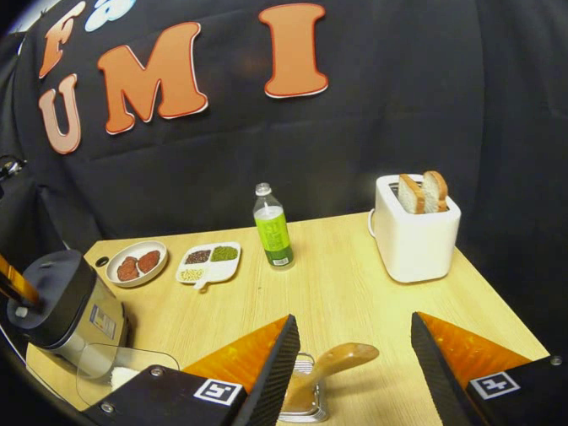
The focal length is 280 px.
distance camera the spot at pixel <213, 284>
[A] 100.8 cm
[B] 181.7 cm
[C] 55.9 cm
C
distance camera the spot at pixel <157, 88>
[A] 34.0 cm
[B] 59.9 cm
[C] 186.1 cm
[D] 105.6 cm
B
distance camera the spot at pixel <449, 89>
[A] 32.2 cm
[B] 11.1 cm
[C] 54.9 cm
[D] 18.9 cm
C
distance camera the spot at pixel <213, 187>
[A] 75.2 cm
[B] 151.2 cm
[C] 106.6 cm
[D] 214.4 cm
A
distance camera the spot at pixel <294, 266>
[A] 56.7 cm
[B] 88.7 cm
A
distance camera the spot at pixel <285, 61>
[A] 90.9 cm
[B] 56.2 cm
B
